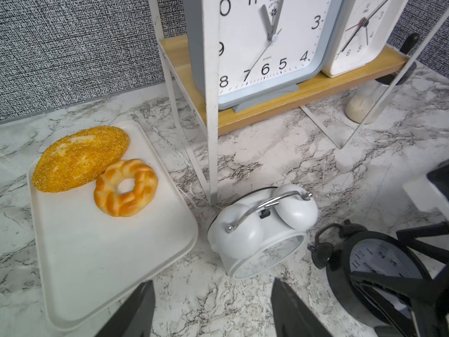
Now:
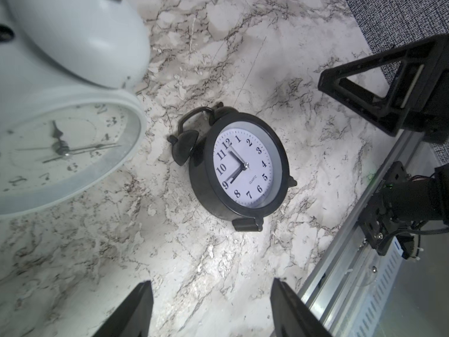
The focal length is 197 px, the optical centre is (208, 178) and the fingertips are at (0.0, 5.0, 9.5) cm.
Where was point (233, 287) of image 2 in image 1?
out of view
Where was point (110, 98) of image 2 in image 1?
[299, 233]
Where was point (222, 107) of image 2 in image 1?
[350, 224]
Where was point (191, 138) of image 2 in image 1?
[328, 250]
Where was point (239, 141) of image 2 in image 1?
[370, 253]
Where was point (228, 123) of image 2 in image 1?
[360, 239]
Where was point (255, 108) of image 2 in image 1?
[387, 224]
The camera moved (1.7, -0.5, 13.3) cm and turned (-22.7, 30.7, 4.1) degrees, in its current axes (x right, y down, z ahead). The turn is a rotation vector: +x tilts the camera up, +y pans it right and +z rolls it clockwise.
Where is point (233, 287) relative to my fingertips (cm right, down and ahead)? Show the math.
In image 1: out of view, so can't triangulate
Depth by eye ≈ 20.3 cm
Right of the camera ≈ 2.5 cm
Down from the camera ≈ 10.5 cm
From the fingertips = (right, down, depth) - fingertips = (2.5, 10.5, 20.3) - (0.0, 5.0, 9.5) = (2.5, 5.5, 10.8) cm
Would the fingertips close on that exact spot? no
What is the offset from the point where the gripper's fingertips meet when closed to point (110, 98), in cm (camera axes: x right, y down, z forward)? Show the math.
In image 1: (299, 233)
Lens distortion: small
Corrected for the turn = (299, 233) rotated by (22.7, -30.7, -4.1) degrees = (186, 148)
Disparity in x = 186 - 110 = 76 px
Pixels from centre = 186 - 208 = -22 px
Depth = (focal length · move right - pixels from centre · move ahead) / disparity = (197 · 1.7 - (-22) · 13.3) / 76 = (334.9 - (-292.6)) / 76 = 627.5 / 76 = 8.3 cm
Right of the camera ≈ -4.2 cm
Down from the camera ≈ -3.2 cm
From the fingertips = (right, down, depth) - fingertips = (-4.2, -3.2, 8.3) - (0.0, 5.0, 9.5) = (-4.2, -8.2, -1.2) cm
Would the fingertips close on that exact spot? no
